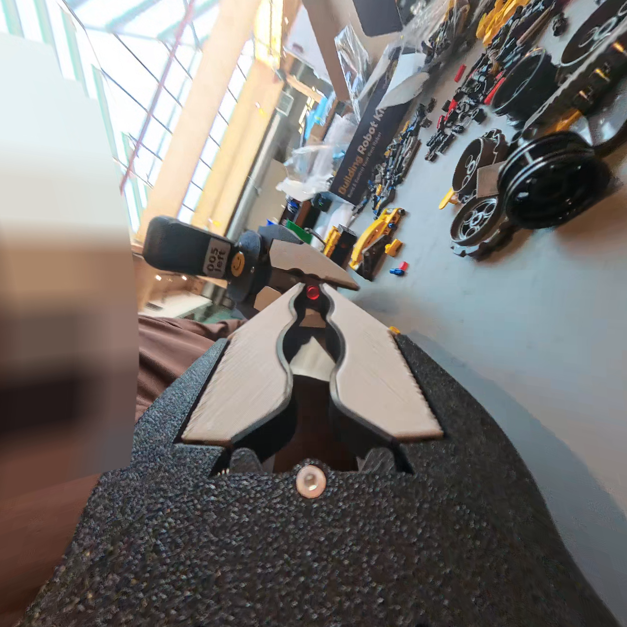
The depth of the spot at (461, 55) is 11.8 in.
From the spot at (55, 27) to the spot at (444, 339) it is 292.1 in.
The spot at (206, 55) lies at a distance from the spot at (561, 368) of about 271.6 in.
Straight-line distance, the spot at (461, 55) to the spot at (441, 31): 1.6 in.
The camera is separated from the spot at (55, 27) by 165.6 in.
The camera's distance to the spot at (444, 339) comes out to 5.8 in.
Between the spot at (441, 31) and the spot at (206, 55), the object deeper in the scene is the spot at (206, 55).
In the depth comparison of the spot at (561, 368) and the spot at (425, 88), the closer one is the spot at (561, 368).
